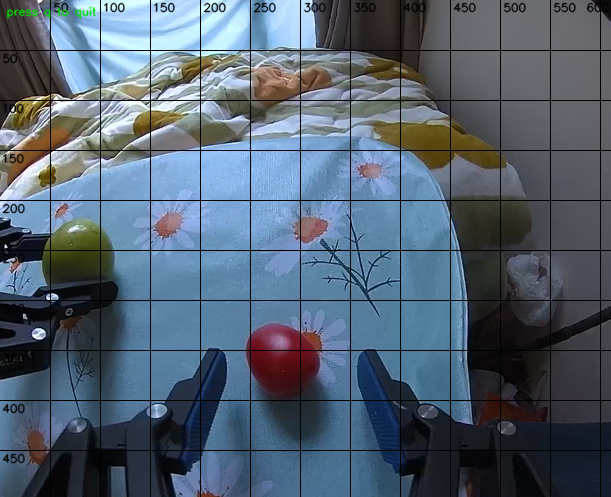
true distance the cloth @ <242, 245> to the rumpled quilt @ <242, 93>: 57 centimetres.
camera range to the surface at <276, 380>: 11 centimetres.
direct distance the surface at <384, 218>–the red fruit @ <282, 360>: 12 centimetres.
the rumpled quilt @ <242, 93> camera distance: 59 centimetres.
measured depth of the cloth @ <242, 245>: 17 centimetres.
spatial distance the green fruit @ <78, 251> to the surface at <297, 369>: 14 centimetres.
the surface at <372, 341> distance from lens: 14 centimetres.
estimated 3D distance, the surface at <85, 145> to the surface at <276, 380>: 78 centimetres.
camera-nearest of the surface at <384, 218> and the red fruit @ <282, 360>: The red fruit @ <282, 360>.
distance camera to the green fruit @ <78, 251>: 12 centimetres.
